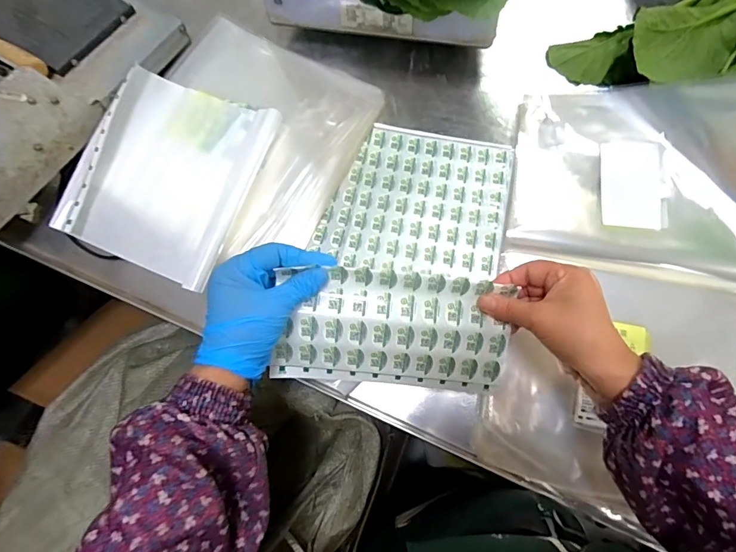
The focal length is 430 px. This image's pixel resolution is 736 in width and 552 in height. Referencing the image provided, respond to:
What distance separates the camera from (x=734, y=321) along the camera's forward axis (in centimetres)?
40.8

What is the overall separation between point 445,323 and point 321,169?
244 millimetres

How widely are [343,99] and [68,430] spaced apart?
1.922ft

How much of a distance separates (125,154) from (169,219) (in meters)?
0.095

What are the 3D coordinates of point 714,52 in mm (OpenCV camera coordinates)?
(415, -268, 478)

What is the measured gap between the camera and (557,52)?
51.9cm

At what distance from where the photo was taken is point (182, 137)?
0.516 metres

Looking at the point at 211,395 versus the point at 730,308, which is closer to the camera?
the point at 211,395

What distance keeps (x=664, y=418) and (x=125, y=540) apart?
0.348 metres

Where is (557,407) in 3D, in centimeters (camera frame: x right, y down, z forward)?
(19.1, 13.2, 41.7)

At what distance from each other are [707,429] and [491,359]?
16.4 centimetres

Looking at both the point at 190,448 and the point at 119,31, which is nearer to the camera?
the point at 190,448

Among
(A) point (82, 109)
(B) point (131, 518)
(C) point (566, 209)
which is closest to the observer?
(B) point (131, 518)

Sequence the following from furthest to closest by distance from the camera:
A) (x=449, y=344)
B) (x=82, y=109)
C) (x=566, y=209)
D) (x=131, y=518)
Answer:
1. (x=82, y=109)
2. (x=566, y=209)
3. (x=449, y=344)
4. (x=131, y=518)

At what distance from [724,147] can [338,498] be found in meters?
0.579

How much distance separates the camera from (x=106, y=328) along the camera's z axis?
2.476 feet

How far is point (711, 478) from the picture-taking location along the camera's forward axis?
0.860 feet

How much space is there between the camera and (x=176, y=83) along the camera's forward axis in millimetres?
531

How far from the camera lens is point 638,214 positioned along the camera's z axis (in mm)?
441

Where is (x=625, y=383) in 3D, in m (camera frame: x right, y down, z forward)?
(0.184, 0.077, 0.291)

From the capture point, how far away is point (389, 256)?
0.464 m

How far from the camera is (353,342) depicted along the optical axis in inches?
14.82
